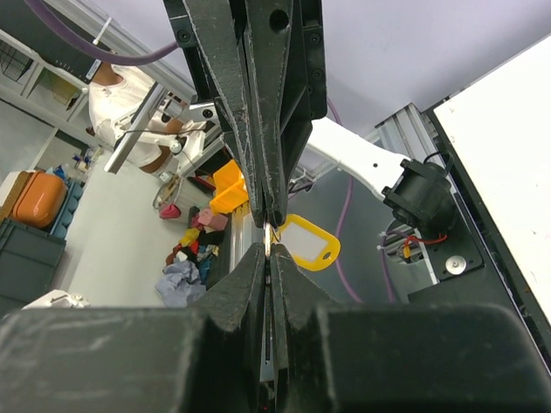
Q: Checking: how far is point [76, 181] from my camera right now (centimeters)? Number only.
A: 245.3
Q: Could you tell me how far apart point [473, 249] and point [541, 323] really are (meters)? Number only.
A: 0.123
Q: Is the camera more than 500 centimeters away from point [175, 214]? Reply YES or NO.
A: NO
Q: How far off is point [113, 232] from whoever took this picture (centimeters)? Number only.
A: 240.8
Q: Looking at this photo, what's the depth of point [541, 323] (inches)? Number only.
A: 16.6
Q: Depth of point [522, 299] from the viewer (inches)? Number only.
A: 17.6
